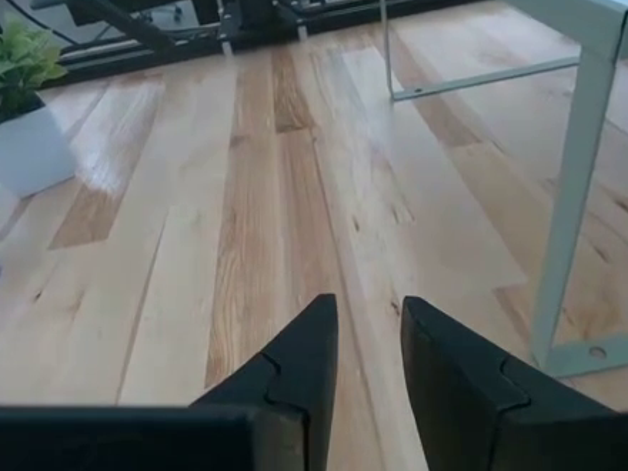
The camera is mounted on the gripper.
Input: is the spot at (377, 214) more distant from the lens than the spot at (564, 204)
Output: Yep.
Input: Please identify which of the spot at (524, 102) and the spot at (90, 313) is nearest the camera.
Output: The spot at (90, 313).
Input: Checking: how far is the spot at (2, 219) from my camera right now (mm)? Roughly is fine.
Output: 399mm.
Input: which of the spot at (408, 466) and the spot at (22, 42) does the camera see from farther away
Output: The spot at (22, 42).
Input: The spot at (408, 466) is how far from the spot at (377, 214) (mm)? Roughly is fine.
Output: 169mm.
